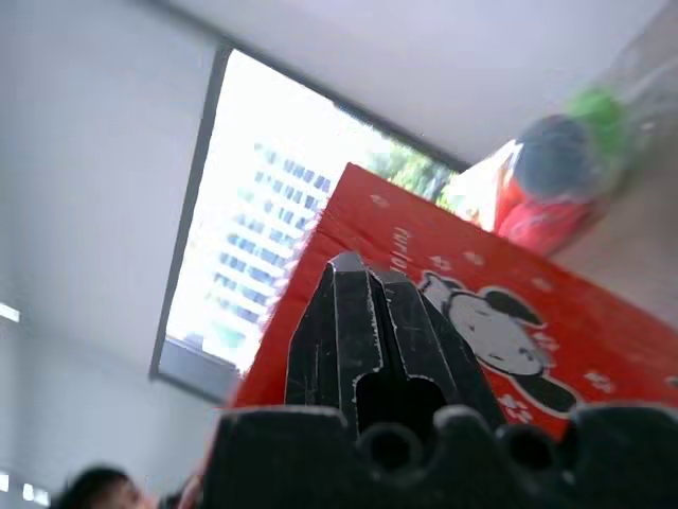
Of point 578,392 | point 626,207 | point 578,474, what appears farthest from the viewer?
point 626,207

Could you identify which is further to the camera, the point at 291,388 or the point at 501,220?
the point at 501,220

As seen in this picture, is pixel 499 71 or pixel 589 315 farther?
pixel 499 71

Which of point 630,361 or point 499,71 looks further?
point 499,71

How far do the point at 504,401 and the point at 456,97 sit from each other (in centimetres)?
100.5

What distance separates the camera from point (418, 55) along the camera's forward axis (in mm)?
975

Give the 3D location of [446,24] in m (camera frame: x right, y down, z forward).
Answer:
(0.244, -0.498, 0.905)

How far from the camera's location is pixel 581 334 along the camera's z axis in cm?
19.5

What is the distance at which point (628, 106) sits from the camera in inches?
14.76

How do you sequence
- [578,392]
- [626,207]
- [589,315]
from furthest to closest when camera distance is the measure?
[626,207] > [589,315] > [578,392]

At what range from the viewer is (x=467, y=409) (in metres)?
0.062

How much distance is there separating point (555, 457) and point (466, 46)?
102.8 cm

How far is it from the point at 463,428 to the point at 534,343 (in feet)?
0.449

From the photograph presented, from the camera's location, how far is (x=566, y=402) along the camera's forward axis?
146 millimetres

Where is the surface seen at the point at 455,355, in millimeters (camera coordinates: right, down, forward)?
(19, 16, 67)

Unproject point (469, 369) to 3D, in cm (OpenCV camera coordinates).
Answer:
(2.1, 1.8, 6.5)

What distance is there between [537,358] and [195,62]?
124.0 centimetres

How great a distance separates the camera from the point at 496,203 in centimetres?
45.3

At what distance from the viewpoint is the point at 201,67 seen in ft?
3.821

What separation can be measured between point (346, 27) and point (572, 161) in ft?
2.611

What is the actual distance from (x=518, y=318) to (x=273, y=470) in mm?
165

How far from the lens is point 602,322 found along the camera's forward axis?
21.1 centimetres

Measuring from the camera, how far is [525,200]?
410mm
